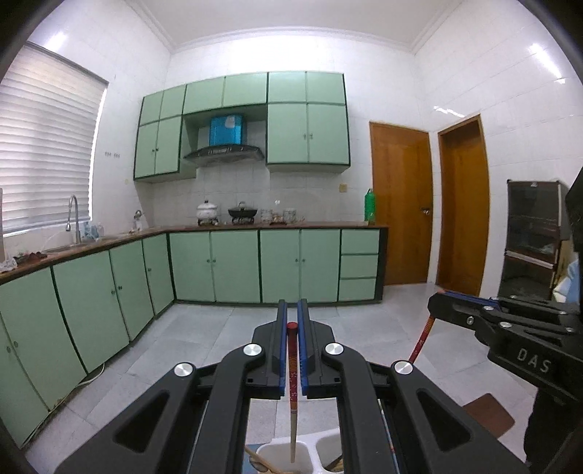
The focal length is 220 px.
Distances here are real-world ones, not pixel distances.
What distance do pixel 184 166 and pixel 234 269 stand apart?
3.998ft

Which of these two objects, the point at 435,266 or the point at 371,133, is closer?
the point at 371,133

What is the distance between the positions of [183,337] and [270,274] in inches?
37.75

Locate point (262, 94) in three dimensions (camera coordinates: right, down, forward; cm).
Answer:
(-28.4, -150.1, 180.4)

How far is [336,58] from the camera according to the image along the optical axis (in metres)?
2.062

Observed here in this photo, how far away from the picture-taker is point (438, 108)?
2.001m

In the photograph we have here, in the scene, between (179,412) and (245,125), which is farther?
(245,125)

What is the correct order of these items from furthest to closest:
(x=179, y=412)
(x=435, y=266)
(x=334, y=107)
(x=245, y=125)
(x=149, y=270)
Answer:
(x=435, y=266), (x=245, y=125), (x=334, y=107), (x=149, y=270), (x=179, y=412)

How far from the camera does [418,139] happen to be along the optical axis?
2264 millimetres

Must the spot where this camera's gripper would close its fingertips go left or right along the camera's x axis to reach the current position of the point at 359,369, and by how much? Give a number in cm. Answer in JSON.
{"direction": "right", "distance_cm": 2.3}

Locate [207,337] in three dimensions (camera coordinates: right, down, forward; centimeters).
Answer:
(-64.7, 68.6, 154.0)

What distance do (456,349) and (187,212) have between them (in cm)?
299.1

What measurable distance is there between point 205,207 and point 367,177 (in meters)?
1.801

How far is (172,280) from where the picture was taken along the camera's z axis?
205.8cm

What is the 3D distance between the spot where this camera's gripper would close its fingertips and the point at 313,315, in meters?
1.899

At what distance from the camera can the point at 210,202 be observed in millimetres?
2429

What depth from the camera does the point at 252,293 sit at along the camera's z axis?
2.078 meters

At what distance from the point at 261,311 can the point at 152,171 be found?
6.077 feet

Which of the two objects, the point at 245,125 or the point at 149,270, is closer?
the point at 149,270

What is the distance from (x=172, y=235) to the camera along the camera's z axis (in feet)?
6.491

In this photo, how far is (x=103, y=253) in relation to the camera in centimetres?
105.7

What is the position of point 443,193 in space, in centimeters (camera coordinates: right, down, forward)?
(190.4, -68.5, 225.9)

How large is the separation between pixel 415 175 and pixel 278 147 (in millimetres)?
1720

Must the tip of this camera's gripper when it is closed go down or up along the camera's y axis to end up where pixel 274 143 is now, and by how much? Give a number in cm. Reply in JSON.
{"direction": "up", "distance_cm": 99.6}

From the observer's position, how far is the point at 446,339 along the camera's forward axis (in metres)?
1.311

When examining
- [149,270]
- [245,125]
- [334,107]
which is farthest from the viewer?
[245,125]

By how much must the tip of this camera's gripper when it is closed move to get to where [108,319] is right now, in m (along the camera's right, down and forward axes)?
(-1.198, 0.438, 0.914)
